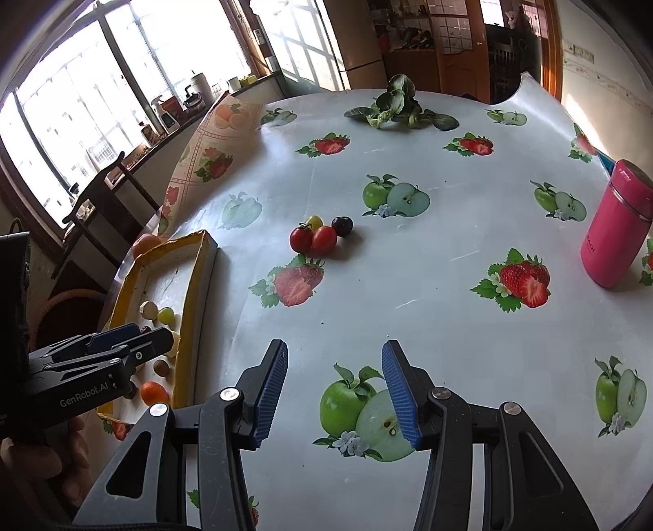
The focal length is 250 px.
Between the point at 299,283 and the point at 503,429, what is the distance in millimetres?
254

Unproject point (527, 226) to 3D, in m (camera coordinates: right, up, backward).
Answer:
(0.237, 0.067, -0.233)

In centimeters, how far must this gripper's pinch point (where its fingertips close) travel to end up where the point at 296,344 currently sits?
12.3

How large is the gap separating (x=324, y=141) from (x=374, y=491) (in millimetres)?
494

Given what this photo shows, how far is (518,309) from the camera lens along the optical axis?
7.40 inches

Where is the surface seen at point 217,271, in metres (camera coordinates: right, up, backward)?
(-0.170, 0.015, -0.343)

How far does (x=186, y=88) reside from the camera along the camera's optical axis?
3.197 ft

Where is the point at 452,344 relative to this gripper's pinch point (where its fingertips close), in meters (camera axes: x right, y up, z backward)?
(0.101, -0.018, -0.066)

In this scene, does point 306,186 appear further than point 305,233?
Yes

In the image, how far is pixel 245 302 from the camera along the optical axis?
29.5cm

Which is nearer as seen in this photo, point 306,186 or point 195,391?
point 195,391

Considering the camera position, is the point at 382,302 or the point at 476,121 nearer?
the point at 382,302

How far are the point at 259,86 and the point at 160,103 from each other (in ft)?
2.267

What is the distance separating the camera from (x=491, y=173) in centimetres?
29.3

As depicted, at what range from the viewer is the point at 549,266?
0.197 metres

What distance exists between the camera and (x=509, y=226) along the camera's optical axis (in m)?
0.242

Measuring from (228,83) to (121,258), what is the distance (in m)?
1.214

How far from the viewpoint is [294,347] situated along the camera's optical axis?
0.241 metres

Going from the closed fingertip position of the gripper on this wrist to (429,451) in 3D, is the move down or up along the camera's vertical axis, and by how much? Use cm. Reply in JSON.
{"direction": "down", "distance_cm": 9.2}

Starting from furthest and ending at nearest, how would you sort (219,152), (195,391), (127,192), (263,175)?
(127,192) > (219,152) > (263,175) > (195,391)

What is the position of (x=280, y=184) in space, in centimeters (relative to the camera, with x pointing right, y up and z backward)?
(-8.8, 16.1, -39.0)

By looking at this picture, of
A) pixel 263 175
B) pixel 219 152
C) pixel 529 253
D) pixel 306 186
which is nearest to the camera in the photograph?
pixel 529 253

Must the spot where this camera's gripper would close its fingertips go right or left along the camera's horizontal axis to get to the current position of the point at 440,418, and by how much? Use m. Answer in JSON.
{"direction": "right", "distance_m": 0.034}

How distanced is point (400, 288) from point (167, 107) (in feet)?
5.141

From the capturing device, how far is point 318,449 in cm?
17.2

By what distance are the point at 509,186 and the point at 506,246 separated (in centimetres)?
11.8

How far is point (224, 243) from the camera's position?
37.3 centimetres
